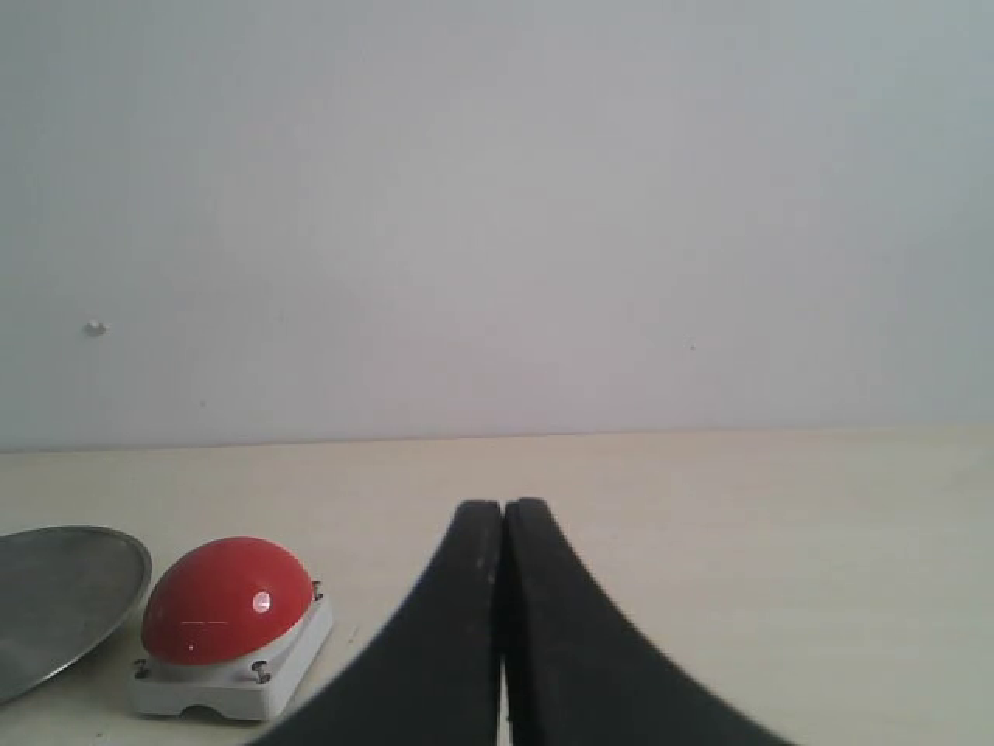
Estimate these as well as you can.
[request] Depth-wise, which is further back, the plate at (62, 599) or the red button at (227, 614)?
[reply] The plate is more distant.
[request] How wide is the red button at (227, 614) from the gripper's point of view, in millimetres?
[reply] About 95 mm, judging by the image.
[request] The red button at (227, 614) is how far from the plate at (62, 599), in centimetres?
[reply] Straight line: 18.8 cm.
